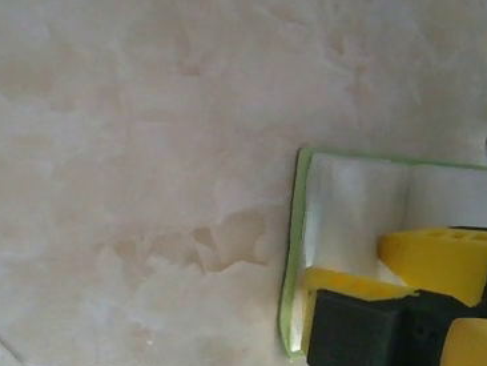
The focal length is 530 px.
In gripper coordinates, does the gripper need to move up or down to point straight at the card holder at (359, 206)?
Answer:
down
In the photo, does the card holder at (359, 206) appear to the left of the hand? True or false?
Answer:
False
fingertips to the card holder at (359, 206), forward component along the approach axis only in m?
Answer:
0.168
